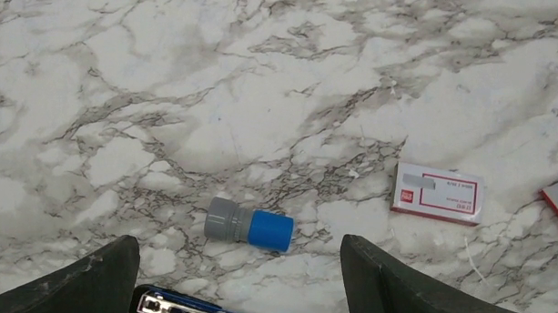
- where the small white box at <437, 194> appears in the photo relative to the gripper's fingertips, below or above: above
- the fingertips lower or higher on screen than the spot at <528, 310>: higher
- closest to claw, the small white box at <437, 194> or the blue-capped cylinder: the blue-capped cylinder
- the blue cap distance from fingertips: 144 millimetres
